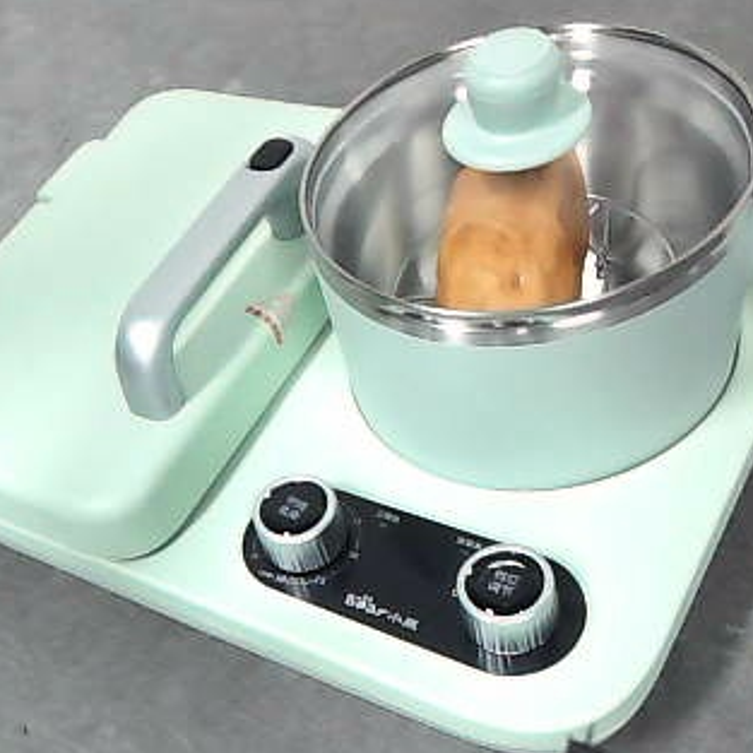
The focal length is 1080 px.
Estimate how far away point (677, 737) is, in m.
0.40
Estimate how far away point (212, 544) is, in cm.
43.2
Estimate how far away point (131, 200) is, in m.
0.53
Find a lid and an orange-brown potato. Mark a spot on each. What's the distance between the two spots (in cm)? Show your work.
Lid: pixel (1, 419), depth ≈ 45.8 cm
Orange-brown potato: pixel (516, 227), depth ≈ 37.2 cm
Gap across the image ≈ 20.6 cm
Depth gap = 45.8 - 37.2 = 8.6 cm
Straight-line distance = sqrt(gap across the image^2 + depth gap^2) = sqrt(20.6^2 + 8.6^2) = 22.3 cm
